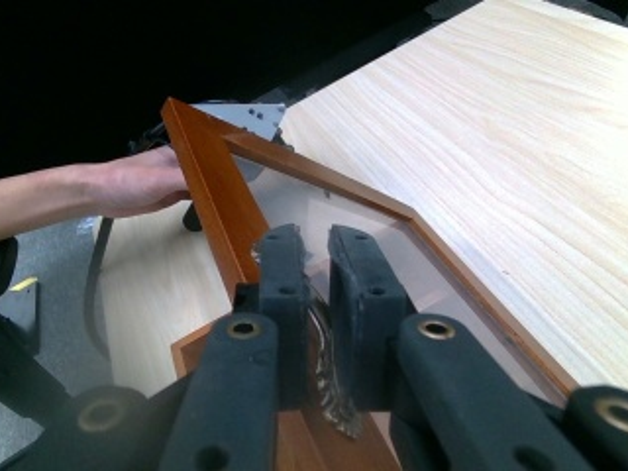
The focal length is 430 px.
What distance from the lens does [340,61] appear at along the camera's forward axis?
111.5 centimetres

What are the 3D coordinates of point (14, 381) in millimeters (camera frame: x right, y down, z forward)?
(-342, 167, 456)

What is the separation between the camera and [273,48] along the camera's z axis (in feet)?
3.303

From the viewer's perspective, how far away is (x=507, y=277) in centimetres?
33.0

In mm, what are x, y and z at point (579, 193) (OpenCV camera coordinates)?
(210, -34, 358)

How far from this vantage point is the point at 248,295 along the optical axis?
0.288ft

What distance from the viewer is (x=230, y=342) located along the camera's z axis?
66 mm

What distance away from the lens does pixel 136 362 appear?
36.4 centimetres

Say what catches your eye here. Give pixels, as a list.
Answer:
- clear lid (420,267)

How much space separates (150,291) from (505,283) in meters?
0.315

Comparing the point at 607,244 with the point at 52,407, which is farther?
the point at 52,407

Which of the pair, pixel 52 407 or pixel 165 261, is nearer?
pixel 165 261

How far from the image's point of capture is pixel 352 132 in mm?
474

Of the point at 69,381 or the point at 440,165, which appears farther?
the point at 69,381

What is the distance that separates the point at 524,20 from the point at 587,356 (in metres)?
0.403

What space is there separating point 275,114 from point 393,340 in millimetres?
282

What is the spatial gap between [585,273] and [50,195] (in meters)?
0.424

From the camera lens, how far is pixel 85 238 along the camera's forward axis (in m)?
1.566
